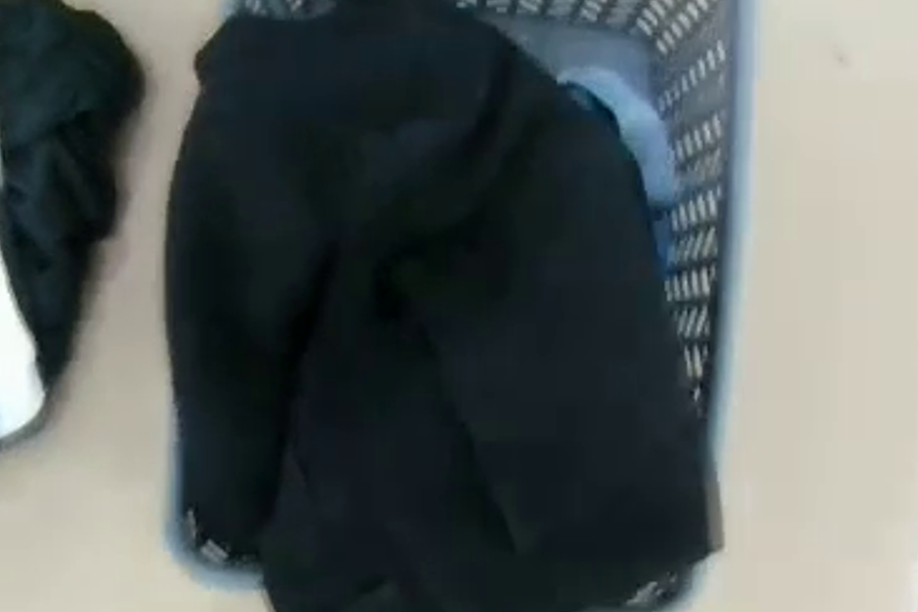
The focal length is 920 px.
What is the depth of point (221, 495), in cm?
35.0
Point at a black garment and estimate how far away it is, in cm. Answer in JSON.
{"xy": [440, 425], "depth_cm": 29.6}
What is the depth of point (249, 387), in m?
0.34
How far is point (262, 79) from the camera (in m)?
0.30
